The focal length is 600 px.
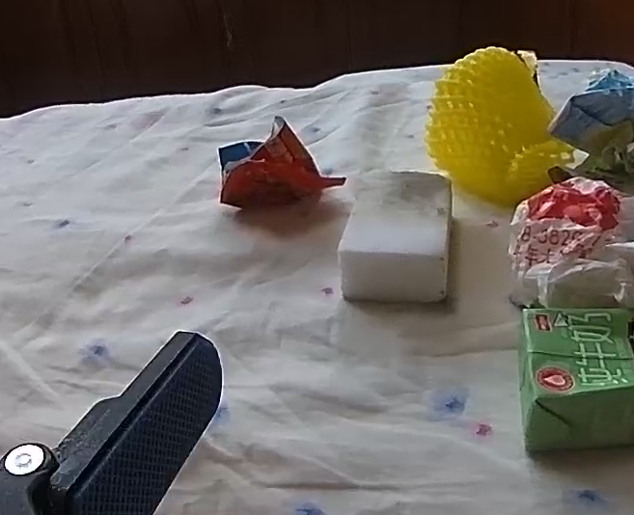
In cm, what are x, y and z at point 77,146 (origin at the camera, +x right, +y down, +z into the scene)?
(-20.8, -8.5, 47.5)

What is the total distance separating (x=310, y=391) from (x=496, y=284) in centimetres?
10.6

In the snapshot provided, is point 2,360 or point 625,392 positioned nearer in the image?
point 625,392

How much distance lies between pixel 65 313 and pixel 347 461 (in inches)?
6.96

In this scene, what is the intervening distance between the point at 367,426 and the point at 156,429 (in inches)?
5.51

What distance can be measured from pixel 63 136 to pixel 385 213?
0.35 m

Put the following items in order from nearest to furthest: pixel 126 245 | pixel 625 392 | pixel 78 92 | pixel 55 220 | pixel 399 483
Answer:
pixel 625 392 < pixel 399 483 < pixel 126 245 < pixel 55 220 < pixel 78 92

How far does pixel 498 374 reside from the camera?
233mm

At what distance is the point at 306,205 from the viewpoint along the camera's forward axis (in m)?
0.36

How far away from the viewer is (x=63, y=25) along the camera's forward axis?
4.457 ft

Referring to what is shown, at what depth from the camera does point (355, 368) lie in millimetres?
249

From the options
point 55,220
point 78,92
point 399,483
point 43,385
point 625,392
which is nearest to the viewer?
point 625,392

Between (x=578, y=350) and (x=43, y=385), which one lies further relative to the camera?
(x=43, y=385)

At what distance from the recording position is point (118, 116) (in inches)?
20.45

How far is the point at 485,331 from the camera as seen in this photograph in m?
0.26

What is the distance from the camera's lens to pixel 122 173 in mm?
426

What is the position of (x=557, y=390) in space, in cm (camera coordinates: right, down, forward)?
(7.7, 4.6, 18.4)

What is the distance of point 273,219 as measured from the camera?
35.2 cm

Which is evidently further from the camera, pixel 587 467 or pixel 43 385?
pixel 43 385

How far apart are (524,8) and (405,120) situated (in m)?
1.09

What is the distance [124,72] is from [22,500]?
1.56m

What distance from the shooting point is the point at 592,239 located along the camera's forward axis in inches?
8.67

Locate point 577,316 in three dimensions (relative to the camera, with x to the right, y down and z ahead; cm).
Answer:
(9.8, 2.5, 21.2)
